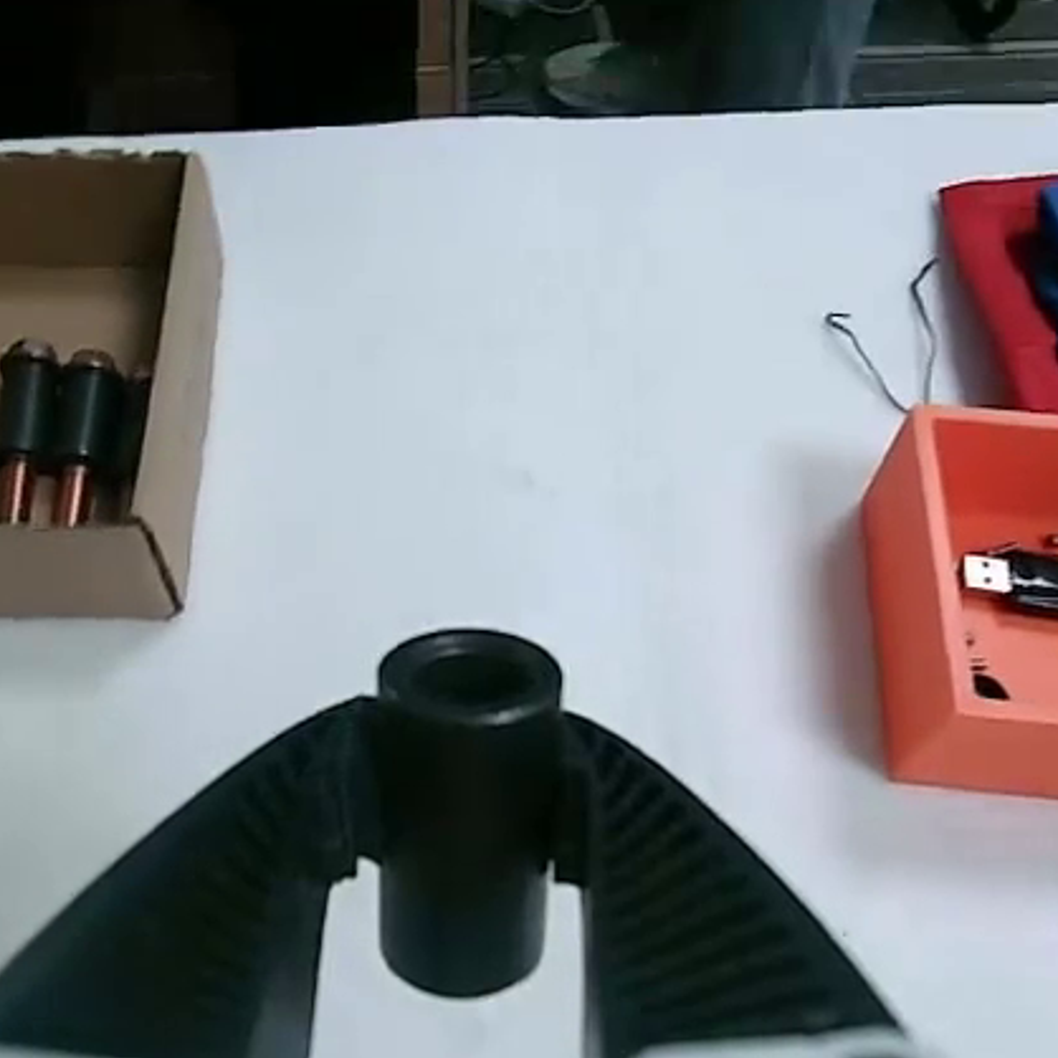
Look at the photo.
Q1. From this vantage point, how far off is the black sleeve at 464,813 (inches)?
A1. 4.8

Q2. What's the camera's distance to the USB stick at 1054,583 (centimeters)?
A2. 34.9

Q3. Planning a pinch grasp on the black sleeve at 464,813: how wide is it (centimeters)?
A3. 2.0

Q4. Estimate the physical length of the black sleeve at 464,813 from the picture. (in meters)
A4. 0.043

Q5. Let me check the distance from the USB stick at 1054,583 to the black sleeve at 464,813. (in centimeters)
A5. 28.7

